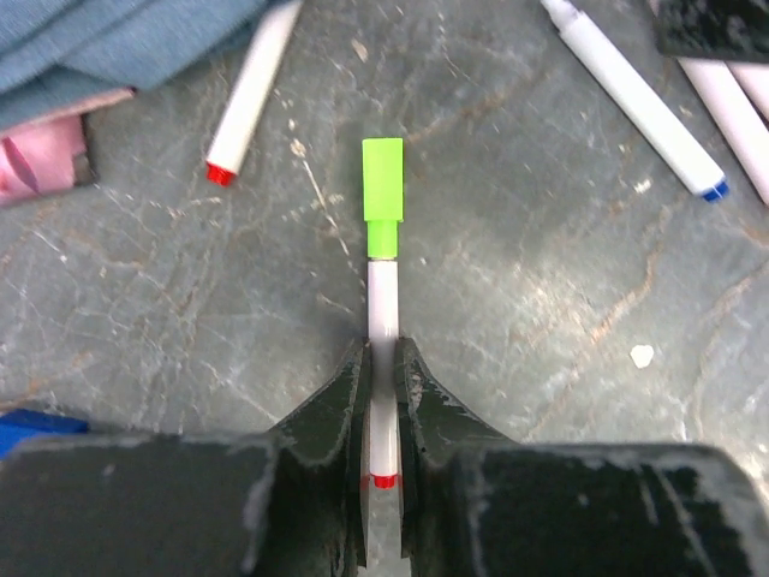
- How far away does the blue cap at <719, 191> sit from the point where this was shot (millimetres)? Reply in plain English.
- Looks like 143 millimetres.
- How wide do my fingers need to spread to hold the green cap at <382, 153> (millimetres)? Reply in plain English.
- About 11 millimetres, judging by the image.
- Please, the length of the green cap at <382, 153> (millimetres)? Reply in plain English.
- Somewhere around 34 millimetres.
